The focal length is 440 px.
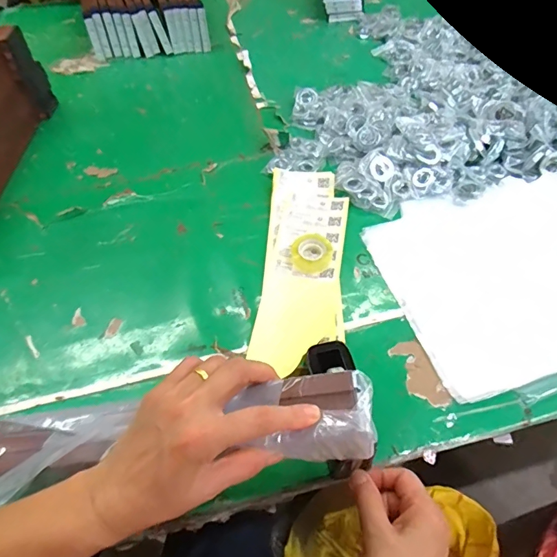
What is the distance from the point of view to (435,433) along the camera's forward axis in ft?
1.44

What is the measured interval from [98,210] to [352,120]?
15.83 inches

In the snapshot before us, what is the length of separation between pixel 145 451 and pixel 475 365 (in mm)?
358

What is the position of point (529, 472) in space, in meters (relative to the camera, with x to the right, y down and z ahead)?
(0.560, 0.434, 0.973)

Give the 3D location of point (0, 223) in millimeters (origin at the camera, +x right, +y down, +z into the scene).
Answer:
(-391, -77, 616)

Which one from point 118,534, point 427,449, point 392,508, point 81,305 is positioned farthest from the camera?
point 81,305

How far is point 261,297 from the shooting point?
531 millimetres

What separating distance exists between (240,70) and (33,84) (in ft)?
1.16

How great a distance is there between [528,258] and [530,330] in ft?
0.33

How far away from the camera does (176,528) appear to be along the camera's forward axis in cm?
40.1

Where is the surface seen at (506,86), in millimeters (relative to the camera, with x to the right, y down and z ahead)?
(357, -300, 694)

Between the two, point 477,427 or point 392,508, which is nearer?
point 392,508

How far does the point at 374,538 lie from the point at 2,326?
458mm

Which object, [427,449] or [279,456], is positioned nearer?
[279,456]

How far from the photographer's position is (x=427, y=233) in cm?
58.9

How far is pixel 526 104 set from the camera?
656 millimetres

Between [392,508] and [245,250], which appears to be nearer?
[392,508]

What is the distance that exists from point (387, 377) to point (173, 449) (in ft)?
0.88

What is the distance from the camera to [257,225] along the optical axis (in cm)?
60.3

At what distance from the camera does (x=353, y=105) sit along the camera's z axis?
698 mm

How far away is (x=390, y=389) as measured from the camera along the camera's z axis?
468 mm

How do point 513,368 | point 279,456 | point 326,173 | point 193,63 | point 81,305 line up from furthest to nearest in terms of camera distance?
1. point 193,63
2. point 326,173
3. point 81,305
4. point 513,368
5. point 279,456

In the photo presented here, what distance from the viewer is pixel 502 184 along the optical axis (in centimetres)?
60.6
